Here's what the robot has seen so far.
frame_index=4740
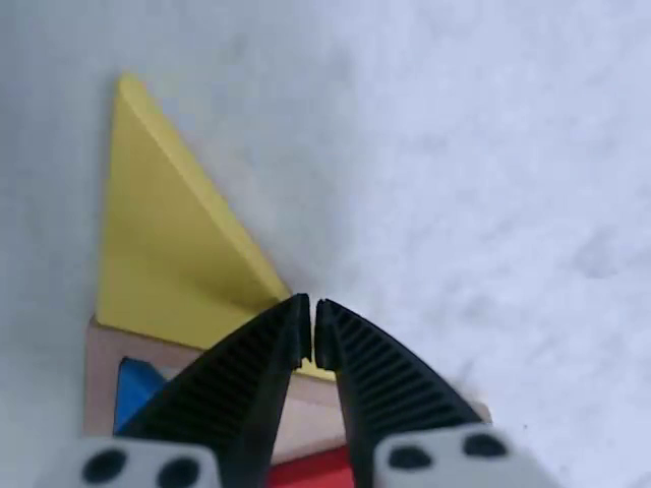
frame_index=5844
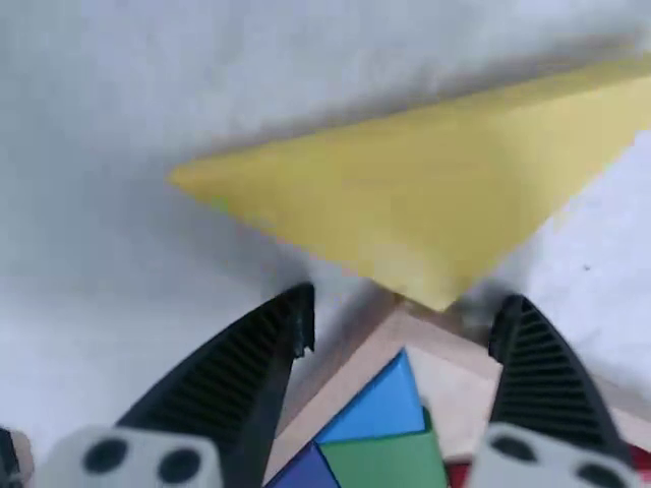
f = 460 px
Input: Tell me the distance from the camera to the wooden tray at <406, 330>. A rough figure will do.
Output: approx. 6 inches
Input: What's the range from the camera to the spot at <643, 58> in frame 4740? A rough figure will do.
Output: approx. 4 inches
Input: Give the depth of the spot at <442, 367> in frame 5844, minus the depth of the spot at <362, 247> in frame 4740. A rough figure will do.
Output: 1 inch
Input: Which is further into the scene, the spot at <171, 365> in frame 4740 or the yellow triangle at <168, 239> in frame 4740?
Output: the spot at <171, 365> in frame 4740
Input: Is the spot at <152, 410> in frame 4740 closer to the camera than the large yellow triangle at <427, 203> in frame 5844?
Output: yes
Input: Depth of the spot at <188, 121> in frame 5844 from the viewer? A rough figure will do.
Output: approx. 5 inches
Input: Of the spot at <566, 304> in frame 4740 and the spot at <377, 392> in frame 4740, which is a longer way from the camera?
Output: the spot at <566, 304> in frame 4740
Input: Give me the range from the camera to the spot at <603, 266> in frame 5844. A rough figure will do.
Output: approx. 6 inches
